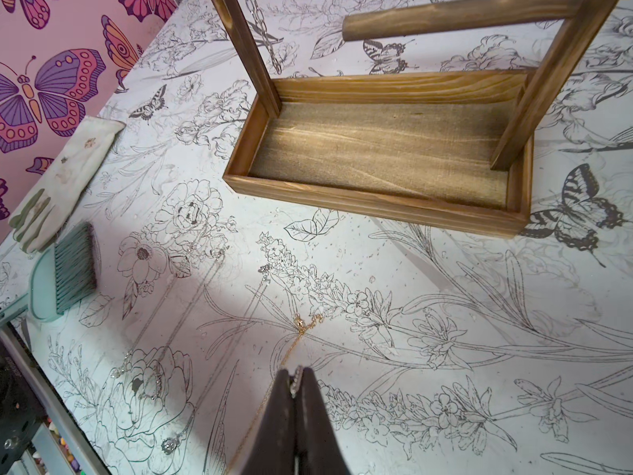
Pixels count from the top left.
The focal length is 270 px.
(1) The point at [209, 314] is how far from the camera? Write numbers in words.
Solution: thirty centimetres
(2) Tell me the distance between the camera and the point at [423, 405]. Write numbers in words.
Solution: twenty-three centimetres
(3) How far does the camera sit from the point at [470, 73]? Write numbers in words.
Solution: twenty-eight centimetres
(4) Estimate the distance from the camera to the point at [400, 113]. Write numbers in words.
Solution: thirty-three centimetres
